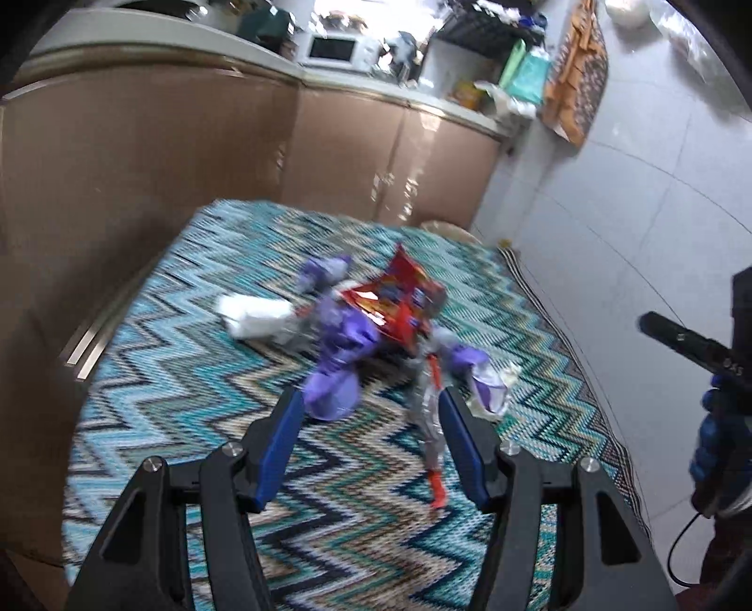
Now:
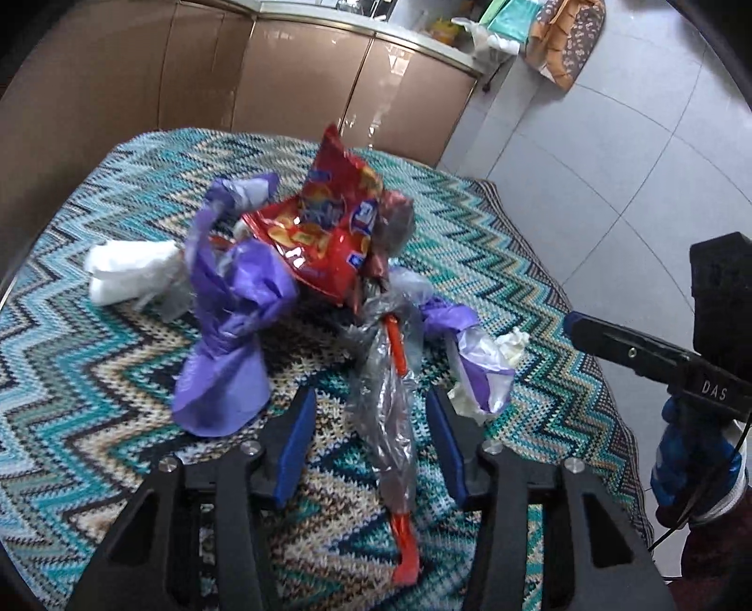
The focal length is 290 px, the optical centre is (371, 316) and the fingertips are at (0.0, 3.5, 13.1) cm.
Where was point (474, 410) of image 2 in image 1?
[484, 412]
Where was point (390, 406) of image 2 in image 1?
[432, 404]
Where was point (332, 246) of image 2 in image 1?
[399, 313]
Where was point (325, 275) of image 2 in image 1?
[396, 330]
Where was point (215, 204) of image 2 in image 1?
[309, 276]
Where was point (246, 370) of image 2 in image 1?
[347, 383]
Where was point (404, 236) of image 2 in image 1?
[441, 306]
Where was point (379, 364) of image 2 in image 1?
[426, 381]
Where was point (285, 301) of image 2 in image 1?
[376, 343]
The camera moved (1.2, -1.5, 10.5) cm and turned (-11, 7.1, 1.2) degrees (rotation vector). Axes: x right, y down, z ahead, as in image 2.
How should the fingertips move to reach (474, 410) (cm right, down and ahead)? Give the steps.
Same point in image 1: (484, 412)
Lens distortion: too large to triangulate
Depth ≈ 14.4 cm
Right of the camera ≈ 5.6 cm
Down from the camera ≈ 5.1 cm
Offset = (right, down, depth) − fingertips = (5.6, 5.1, 14.4) − (0.0, 3.5, 13.1) = (5.6, 1.6, 1.3) cm
Is that point where the fingertips would close? no
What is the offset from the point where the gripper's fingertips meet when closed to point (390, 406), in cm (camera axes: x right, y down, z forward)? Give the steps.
Same point in image 1: (432, 404)
Lens distortion: too large to triangulate
Depth ≈ 12.9 cm
Right of the camera = (x − centre x) × depth ÷ focal length = (390 − 371) × 12.9 ÷ 290 = 0.8 cm
Down from the camera = (y − centre y) × depth ÷ focal length = (406 − 316) × 12.9 ÷ 290 = 4.0 cm
Offset = (right, down, depth) − fingertips = (0.8, 4.0, 12.9) − (0.0, 3.5, 13.1) = (0.8, 0.5, -0.2) cm
Is that point where the fingertips would close? yes
